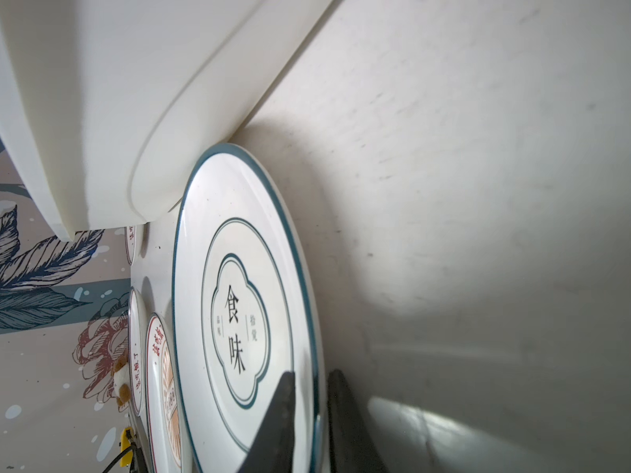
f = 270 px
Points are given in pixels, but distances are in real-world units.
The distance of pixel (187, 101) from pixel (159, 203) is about 15.4cm.
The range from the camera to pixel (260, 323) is 12.9cm.
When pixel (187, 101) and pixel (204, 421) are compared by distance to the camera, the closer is pixel (187, 101).
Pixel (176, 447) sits 27.0cm from the camera.
